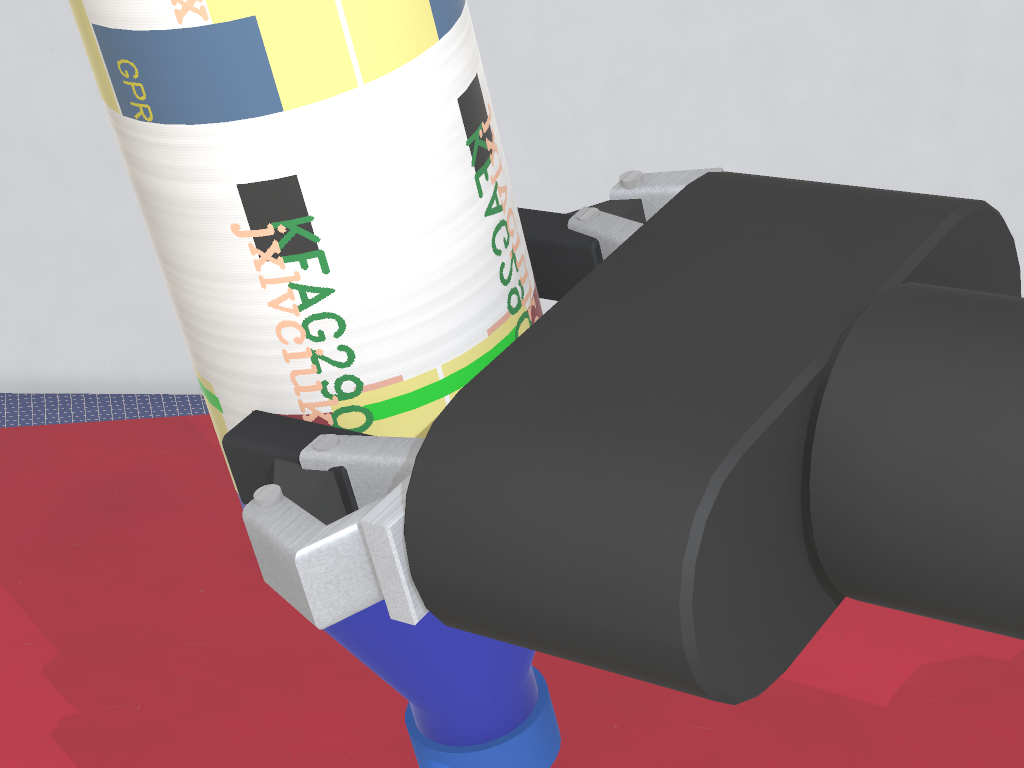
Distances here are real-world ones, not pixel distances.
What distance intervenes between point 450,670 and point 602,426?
108 millimetres

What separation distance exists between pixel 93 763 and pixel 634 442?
0.39 m

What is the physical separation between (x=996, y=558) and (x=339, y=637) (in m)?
0.15

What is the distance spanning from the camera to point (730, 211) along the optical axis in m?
0.37

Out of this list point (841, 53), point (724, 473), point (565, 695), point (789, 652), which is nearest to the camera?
point (724, 473)

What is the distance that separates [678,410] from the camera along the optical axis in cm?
32.4

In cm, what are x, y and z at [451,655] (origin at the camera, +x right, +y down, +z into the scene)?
(-1.1, 5.1, 41.3)

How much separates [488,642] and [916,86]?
286.1 centimetres

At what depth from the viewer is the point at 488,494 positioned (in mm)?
328

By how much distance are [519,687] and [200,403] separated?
2894 millimetres

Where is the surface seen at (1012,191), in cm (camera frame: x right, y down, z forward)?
(73.2, -28.2, 322.0)

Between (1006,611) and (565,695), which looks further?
(565,695)

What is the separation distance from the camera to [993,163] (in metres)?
3.21

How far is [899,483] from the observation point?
0.32 metres

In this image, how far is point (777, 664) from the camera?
0.33 metres

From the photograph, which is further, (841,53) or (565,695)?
(841,53)

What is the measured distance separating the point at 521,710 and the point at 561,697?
26.7 cm

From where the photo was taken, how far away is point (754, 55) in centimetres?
316.1

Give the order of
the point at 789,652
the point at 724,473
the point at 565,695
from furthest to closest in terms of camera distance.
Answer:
the point at 565,695 > the point at 789,652 > the point at 724,473

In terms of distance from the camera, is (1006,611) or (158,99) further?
(158,99)

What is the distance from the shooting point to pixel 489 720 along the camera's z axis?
43.6 centimetres

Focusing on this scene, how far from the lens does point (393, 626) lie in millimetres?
402

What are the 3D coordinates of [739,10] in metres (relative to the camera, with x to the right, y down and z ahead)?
(0.325, -0.533, 3.141)
